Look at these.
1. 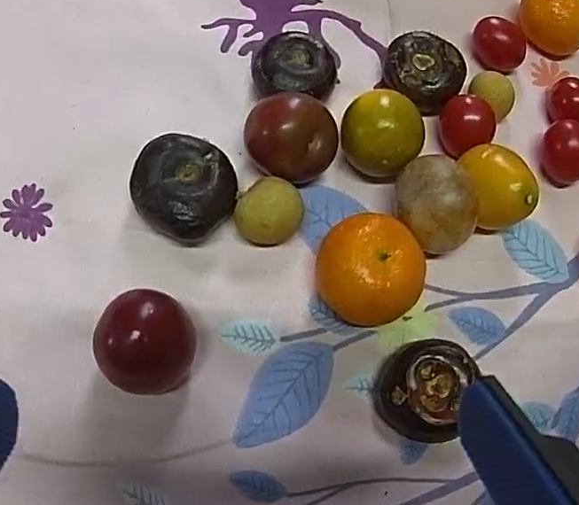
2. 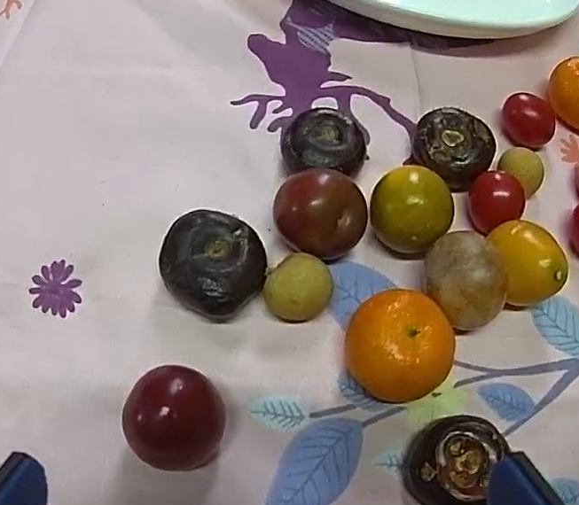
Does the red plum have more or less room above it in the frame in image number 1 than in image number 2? less
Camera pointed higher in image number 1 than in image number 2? no
